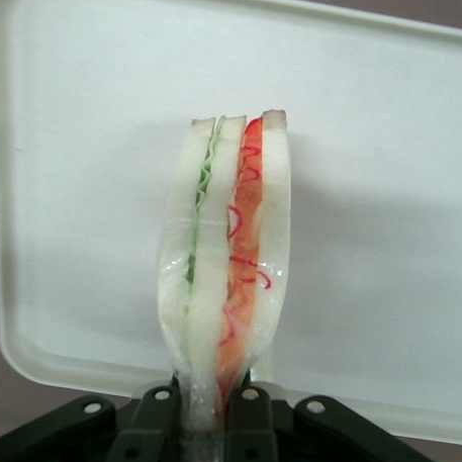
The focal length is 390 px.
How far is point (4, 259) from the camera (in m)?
0.262
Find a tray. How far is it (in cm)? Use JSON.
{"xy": [427, 193], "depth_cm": 24.2}
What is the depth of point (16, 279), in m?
0.266
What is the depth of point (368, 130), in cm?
23.1
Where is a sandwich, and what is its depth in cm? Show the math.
Location: (225, 254)
Edges: (157, 290), (284, 294)
Span in the image = √((284 - 157)² + (294 - 290)²) = 127 px
True span ≈ 4.1 cm
Distance = focal length · true span / span in the image = 390 · 4.1 / 127 = 12.6 cm
